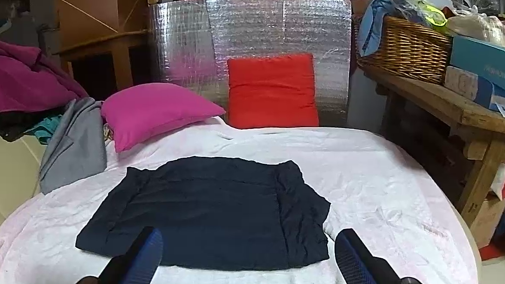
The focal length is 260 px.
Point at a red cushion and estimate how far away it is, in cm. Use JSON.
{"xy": [271, 91], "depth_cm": 112.7}
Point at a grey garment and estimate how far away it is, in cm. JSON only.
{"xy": [75, 150], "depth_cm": 78.2}
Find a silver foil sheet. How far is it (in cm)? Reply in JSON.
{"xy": [195, 35], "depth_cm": 117.9}
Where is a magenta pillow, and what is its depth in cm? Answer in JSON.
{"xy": [138, 113], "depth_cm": 79.9}
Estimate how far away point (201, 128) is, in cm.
93.5
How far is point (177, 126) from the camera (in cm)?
87.7
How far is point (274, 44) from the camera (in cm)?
117.5
